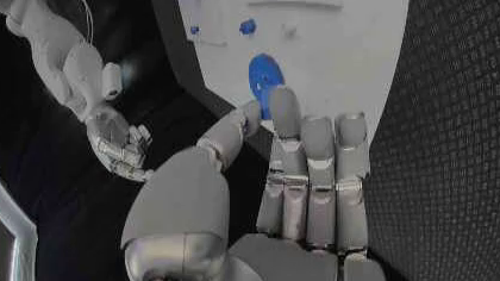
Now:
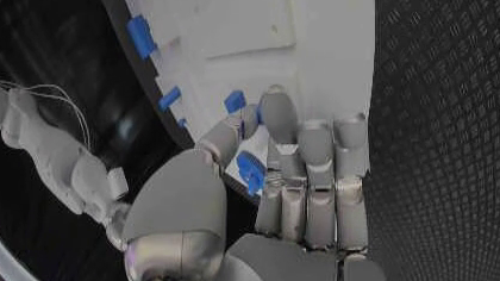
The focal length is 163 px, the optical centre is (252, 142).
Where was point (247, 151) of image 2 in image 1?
[263, 53]
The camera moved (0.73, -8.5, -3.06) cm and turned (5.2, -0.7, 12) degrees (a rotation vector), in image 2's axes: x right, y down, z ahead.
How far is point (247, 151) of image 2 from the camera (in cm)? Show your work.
In image 1: (263, 53)
Lens distortion: too large to triangulate
Estimated depth ≈ 23.5 cm
